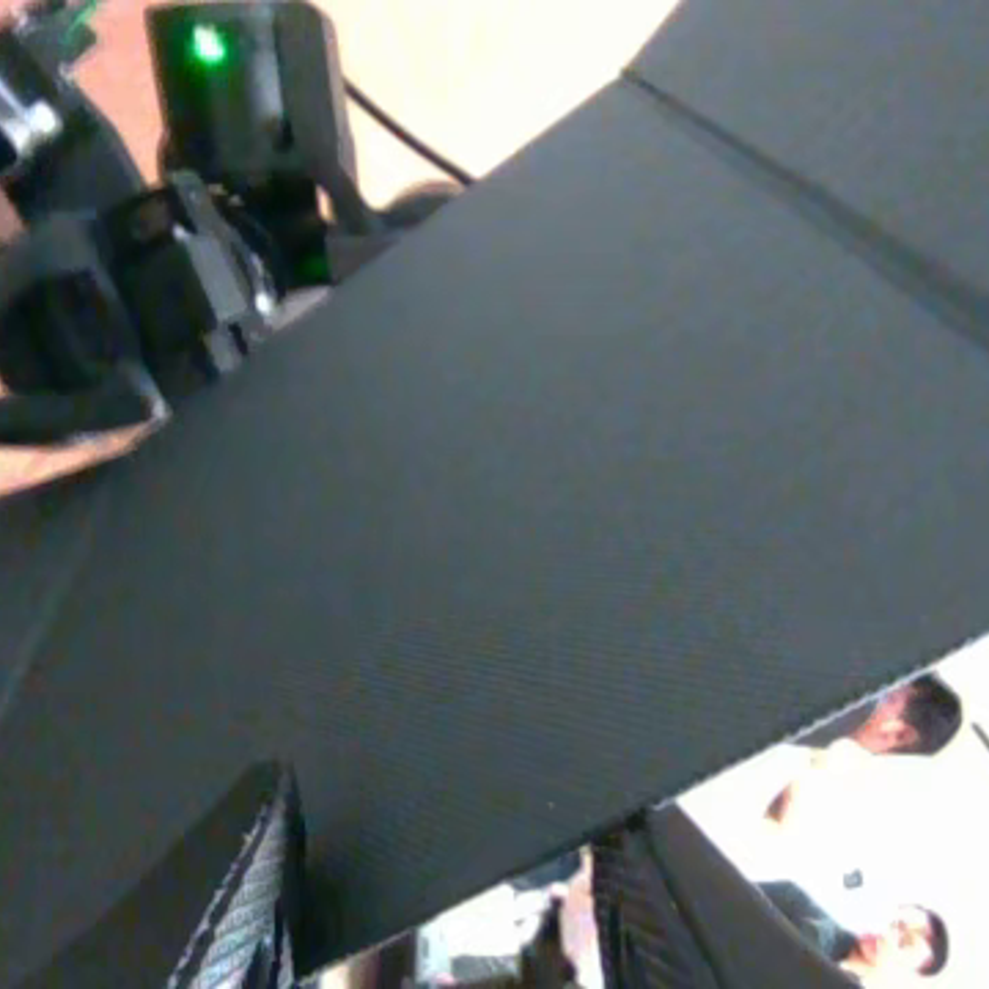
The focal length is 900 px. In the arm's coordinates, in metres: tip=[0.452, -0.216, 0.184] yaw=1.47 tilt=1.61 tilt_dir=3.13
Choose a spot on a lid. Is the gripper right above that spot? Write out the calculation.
Lid: at (671, 495)
Where the gripper would land: (444, 811)
Offset right in the image: about -0.017 m, ignoring height (the point only appears right of the landing spot because of the viewpoint)
Offset up in the image: about 0.021 m
Image right, in the arm's axes = (cos(yaw), sin(yaw)) = (cos(1.47), sin(1.47)) = (0.101, 0.995)
Image up, in the arm's axes = (-sin(yaw), cos(yaw)) = (-0.995, 0.101)
Move = offset right * image right + offset up * image up = -0.017 * (0.101, 0.995) + 0.021 * (-0.995, 0.101) = (-0.023, -0.015) m
New position = tip + move = (0.452, -0.216) + (-0.023, -0.015) = (0.429, -0.231) m
Length of the move = sqrt((-0.023)^2 + (-0.015)^2) = 0.027 m
Lined up (within 0.02 m)? 0.027 >= 0.02, so no
